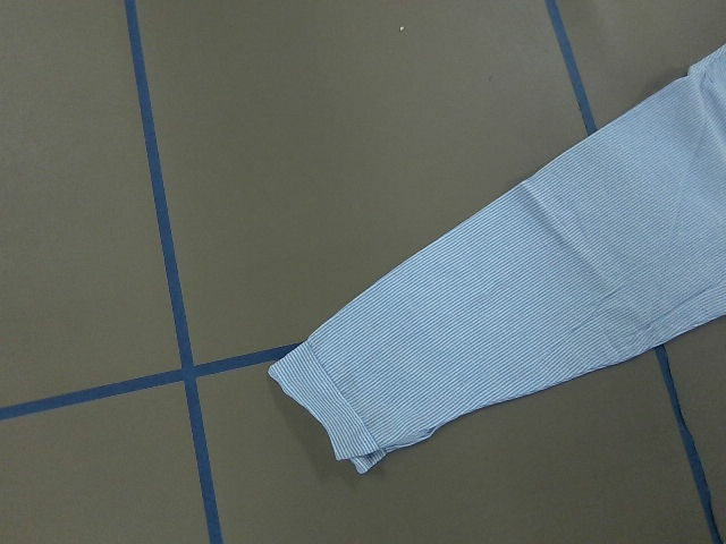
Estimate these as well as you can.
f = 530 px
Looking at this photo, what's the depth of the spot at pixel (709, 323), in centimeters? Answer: Estimated at 46.2 centimeters.
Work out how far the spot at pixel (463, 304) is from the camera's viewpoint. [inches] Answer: Around 18.0 inches.
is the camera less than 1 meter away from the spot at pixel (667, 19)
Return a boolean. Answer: true
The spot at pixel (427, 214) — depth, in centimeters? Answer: It's roughly 47.3 centimeters from the lens.
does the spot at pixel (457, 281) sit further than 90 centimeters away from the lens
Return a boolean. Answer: false
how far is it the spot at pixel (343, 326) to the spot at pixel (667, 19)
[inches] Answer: Around 17.2 inches.
